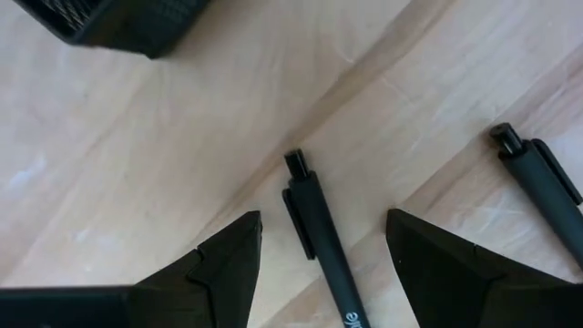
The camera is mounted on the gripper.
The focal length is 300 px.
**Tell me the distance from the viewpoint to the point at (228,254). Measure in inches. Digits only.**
2.8

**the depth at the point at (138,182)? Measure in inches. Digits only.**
3.8

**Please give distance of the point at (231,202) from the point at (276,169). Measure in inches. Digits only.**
0.7

